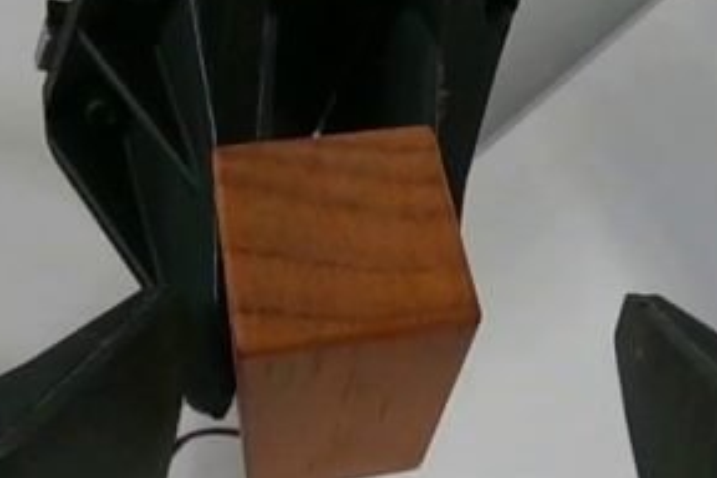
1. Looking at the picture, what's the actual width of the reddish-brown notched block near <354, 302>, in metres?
roughly 0.029 m
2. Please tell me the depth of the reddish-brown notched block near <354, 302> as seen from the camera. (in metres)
roughly 0.117 m
